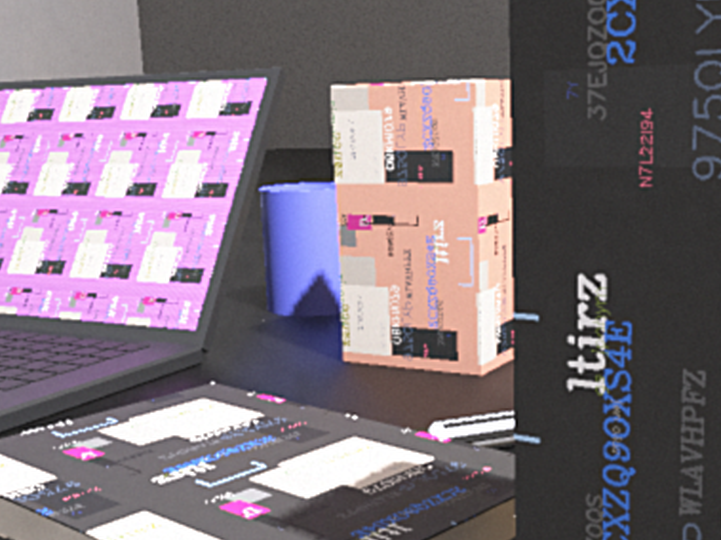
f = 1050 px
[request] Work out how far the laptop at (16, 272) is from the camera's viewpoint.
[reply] About 30.1 inches
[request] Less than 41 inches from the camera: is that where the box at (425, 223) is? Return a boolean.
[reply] True
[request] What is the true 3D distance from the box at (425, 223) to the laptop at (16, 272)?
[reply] About 12.7 inches
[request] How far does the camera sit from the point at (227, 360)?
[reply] About 26.4 inches
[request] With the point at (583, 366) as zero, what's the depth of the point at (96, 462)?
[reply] About 6.7 inches
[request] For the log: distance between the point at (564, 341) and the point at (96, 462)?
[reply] About 9.3 inches
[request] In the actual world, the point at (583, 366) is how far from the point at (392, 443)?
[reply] About 7.4 inches
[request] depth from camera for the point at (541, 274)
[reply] About 10.1 inches
